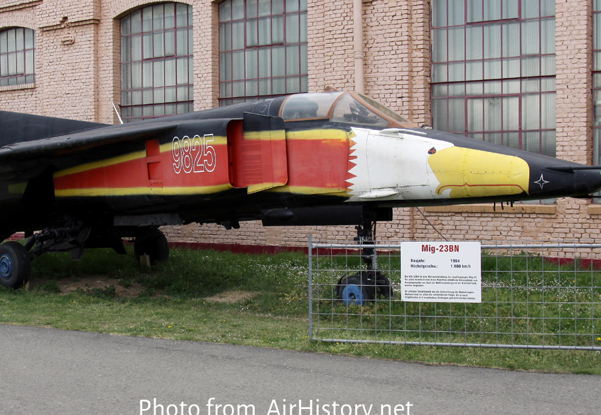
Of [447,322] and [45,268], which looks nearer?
[447,322]

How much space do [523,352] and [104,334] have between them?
4.46m

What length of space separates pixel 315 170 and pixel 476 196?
6.74 ft

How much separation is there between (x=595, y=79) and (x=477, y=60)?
2.19 metres

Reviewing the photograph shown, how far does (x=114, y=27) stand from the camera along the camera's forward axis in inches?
719

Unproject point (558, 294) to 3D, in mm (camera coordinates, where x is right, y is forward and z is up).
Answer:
(2816, 8095, -952)

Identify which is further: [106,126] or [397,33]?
[397,33]

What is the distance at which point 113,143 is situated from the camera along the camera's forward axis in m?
10.8

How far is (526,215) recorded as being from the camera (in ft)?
44.8

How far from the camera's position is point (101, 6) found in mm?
18408

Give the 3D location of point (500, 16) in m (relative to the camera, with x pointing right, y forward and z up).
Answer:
(3.81, 14.00, 3.63)

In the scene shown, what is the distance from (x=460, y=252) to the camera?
278 inches

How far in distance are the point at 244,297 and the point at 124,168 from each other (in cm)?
266

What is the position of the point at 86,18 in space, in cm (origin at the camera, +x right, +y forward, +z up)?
(-546, 1834, 479)

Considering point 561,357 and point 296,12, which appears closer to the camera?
point 561,357

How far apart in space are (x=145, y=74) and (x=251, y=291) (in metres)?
8.66

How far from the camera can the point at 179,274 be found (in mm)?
12773

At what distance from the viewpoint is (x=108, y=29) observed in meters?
18.3

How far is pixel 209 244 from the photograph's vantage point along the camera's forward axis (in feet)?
55.9

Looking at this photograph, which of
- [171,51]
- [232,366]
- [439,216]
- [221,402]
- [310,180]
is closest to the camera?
[221,402]

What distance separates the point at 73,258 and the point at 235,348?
5.38 metres

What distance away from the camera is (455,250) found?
706cm

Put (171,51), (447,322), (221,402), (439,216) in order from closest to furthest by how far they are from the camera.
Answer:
(221,402) → (447,322) → (439,216) → (171,51)
